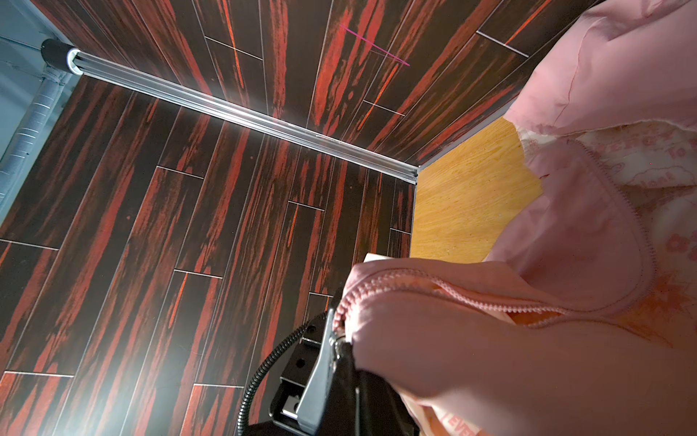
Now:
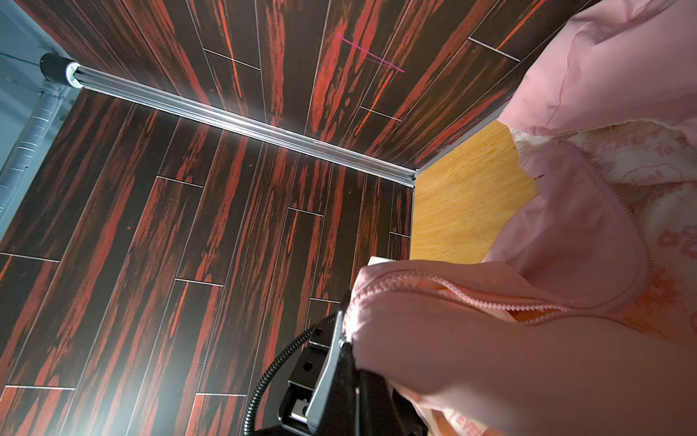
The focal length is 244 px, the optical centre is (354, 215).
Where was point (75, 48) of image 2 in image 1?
[75, 33]
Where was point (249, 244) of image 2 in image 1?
[249, 237]
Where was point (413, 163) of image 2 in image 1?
[416, 159]
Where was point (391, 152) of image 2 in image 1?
[393, 147]
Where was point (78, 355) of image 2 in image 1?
[77, 342]
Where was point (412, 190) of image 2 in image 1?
[414, 186]
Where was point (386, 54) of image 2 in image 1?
[391, 46]
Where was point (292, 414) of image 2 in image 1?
[283, 411]
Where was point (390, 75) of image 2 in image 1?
[395, 68]
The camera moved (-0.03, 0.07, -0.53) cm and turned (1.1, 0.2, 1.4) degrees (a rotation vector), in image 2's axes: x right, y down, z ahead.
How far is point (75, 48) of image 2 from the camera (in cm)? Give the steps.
In image 1: (75, 33)
Lens distortion: small, but non-square pixels can throw off triangulation
Depth ~ 54.8 cm
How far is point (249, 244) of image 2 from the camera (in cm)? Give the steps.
In image 1: (249, 237)
Lens distortion: small
Corrected for the turn = (249, 237) rotated by (-1.1, -0.2, -1.4) degrees = (248, 244)
Parallax in x = 248 - 249 = -1 px, too small to triangulate
Depth ~ 67.0 cm
